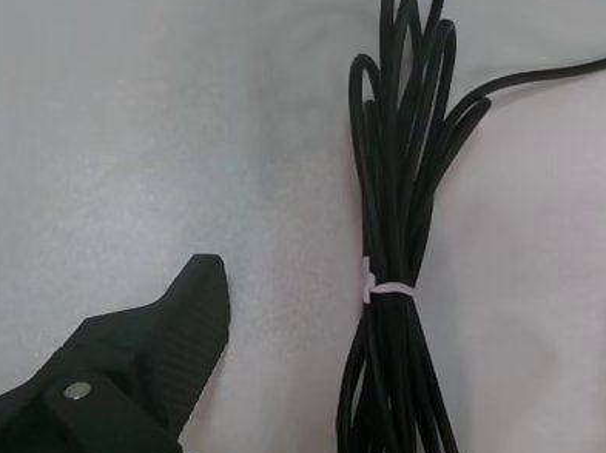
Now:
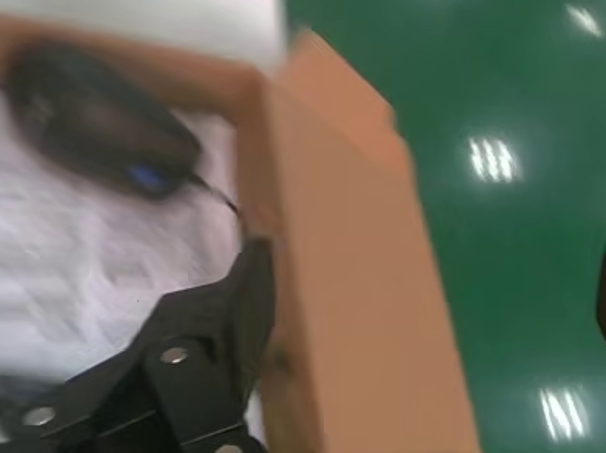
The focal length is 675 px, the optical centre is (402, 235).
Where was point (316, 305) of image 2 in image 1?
out of view
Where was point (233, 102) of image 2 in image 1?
out of view
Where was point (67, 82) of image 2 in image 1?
out of view
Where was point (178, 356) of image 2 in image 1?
on the gripper
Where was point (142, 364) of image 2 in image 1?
on the gripper
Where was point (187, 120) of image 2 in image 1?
out of view
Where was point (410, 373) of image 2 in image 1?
out of view
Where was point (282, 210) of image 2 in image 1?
out of view
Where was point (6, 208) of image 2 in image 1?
out of view
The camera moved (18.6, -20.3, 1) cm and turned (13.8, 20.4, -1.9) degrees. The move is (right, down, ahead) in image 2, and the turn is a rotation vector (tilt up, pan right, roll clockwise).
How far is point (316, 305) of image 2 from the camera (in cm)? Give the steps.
In image 1: out of view, so can't triangulate
Depth by eye: about 33.6 cm
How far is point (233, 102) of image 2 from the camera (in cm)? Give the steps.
In image 1: out of view, so can't triangulate
Depth by eye: about 38.8 cm
